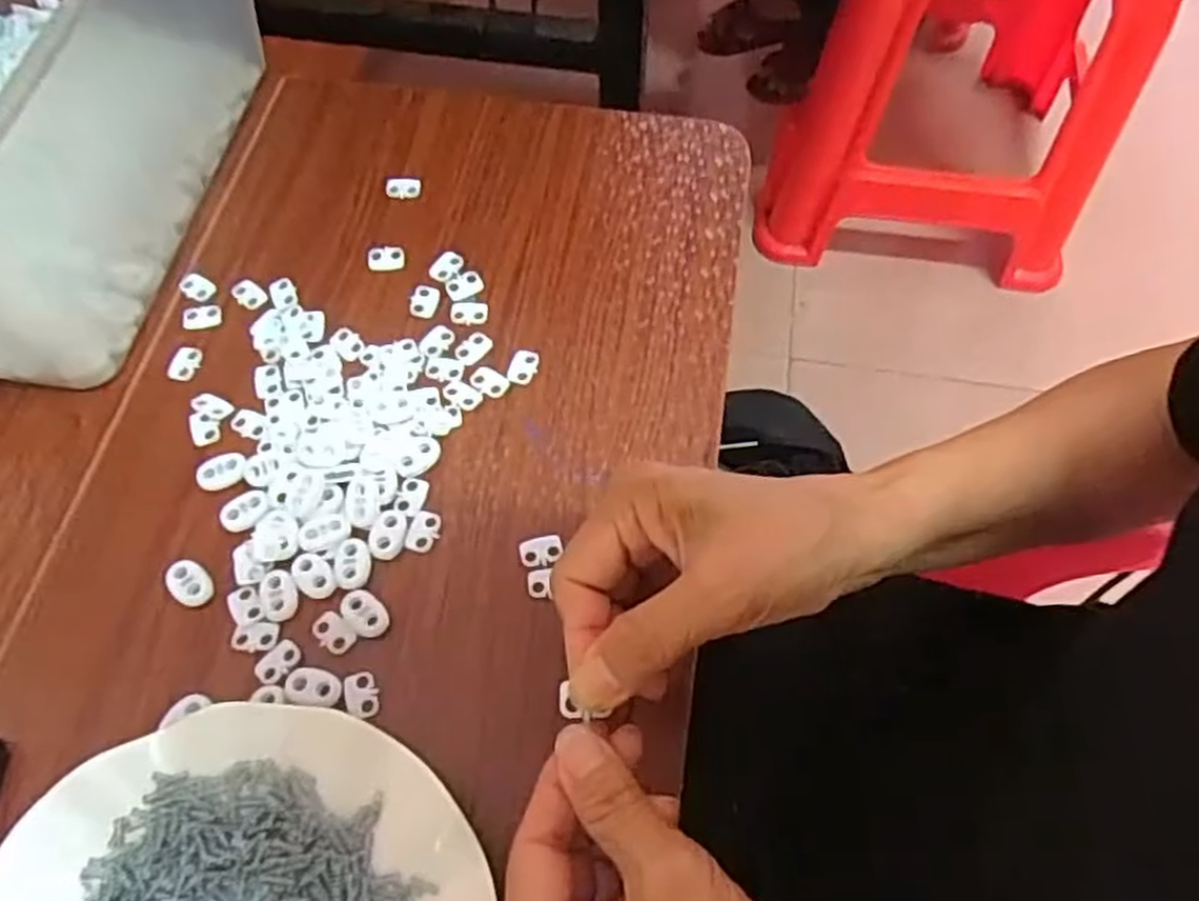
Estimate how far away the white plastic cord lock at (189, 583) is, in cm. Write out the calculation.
Endpoints: (164, 583), (213, 583)
Physical size ≈ 2.1 cm
Size in the image = 213 - 164 = 49 px
Focal length ≈ 840 px
Depth = focal length · physical size / size in the image = 840 · 2.1 / 49 = 36.0 cm
